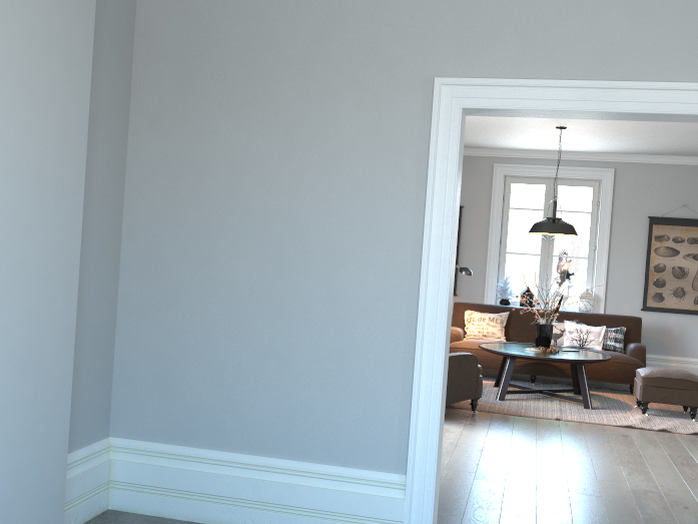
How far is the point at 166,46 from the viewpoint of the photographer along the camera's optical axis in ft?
14.4

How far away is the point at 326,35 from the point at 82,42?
1263 millimetres

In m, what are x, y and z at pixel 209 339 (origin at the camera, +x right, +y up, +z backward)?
(-0.69, -0.38, -4.36)

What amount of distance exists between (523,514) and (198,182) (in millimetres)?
2513

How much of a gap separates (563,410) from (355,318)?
474cm

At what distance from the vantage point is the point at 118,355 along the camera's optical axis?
4459mm

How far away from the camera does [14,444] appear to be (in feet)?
10.3

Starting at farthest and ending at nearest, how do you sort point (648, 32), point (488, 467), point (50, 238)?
point (488, 467), point (648, 32), point (50, 238)

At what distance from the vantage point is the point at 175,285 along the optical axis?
4.39 metres

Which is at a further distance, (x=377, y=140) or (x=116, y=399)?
(x=116, y=399)

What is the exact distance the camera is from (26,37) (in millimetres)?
3034

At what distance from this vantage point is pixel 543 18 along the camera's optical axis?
4026 mm

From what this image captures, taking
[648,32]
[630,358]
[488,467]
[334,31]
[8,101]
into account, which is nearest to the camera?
[8,101]

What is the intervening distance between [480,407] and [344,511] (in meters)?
4.20

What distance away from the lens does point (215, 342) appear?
435 cm

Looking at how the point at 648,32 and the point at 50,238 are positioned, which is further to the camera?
the point at 648,32

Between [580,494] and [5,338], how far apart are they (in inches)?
146

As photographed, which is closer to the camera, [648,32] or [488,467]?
[648,32]

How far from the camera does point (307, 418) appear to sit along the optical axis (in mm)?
4258

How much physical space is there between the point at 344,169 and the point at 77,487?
6.38 feet

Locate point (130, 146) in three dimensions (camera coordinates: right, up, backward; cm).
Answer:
(-110, 58, -444)

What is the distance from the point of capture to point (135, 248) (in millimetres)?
4437

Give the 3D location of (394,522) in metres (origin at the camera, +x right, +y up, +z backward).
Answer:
(0.21, -1.21, -4.13)
